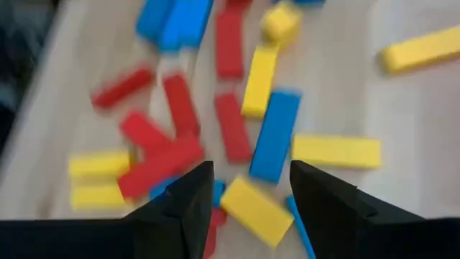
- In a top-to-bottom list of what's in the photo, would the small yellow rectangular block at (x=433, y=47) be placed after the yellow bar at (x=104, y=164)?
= no
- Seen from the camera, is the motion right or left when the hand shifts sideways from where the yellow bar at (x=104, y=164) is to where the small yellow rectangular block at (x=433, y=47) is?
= right
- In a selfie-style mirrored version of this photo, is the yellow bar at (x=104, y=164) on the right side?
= yes
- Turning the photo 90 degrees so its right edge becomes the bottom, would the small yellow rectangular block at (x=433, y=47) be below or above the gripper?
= below
